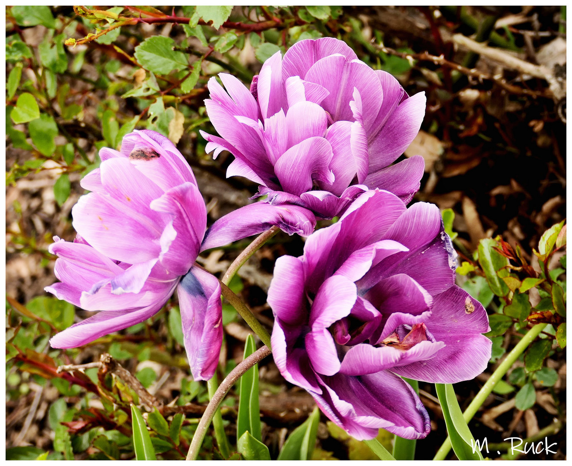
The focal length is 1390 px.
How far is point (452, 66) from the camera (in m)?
0.890
